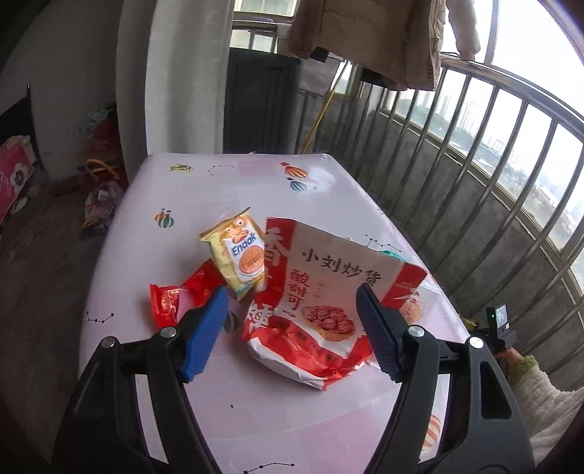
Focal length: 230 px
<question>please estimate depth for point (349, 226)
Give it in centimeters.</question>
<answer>Roughly 43.8 centimeters.</answer>
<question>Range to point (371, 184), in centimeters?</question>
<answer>Roughly 144.6 centimeters.</answer>
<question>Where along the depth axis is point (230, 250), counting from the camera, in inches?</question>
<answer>Roughly 10.6 inches.</answer>
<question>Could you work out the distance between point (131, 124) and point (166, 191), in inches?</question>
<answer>Roughly 21.4 inches.</answer>
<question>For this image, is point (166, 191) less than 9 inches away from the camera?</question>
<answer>No.</answer>
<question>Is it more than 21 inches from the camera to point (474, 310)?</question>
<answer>Yes.</answer>
